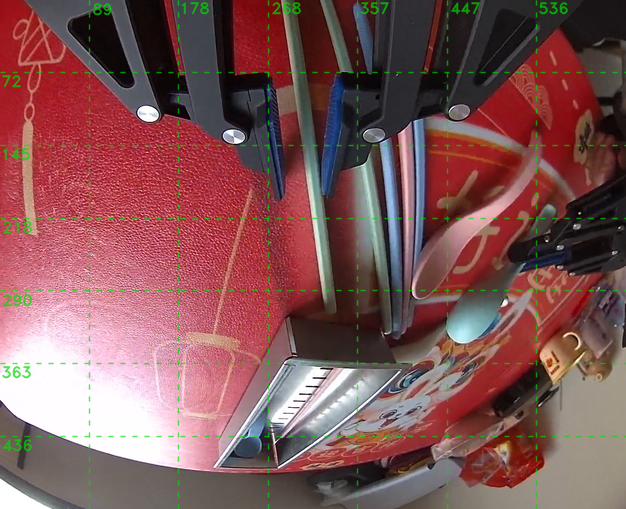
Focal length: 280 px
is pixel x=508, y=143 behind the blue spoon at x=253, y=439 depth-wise nope
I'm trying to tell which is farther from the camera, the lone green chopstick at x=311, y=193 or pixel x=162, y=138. The lone green chopstick at x=311, y=193 is more distant.
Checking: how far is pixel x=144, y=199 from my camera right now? Roughly 0.117 metres from the viewpoint.
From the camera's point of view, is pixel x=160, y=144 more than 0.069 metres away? yep
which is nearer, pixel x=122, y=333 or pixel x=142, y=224 Pixel x=142, y=224, I think.
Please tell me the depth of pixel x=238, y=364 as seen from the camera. That's 0.203 metres.
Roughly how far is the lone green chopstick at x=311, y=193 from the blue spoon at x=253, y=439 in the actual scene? Somewhere around 0.301 metres.
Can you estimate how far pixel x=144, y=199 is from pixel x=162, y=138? 0.033 metres
